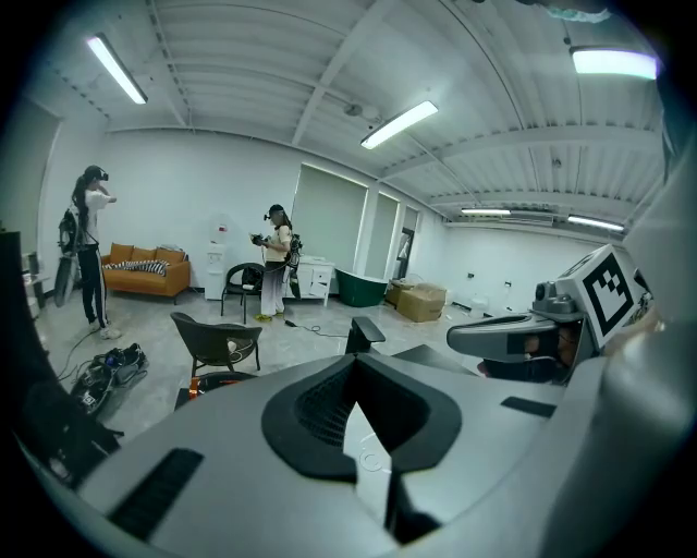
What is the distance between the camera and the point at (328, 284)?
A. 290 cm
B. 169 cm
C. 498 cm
A
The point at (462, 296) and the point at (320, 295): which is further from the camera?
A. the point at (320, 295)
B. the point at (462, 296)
B
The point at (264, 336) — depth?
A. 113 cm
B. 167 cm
B
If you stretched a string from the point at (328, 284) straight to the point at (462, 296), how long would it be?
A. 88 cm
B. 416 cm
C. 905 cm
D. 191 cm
B
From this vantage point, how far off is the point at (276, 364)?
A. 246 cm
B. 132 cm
B
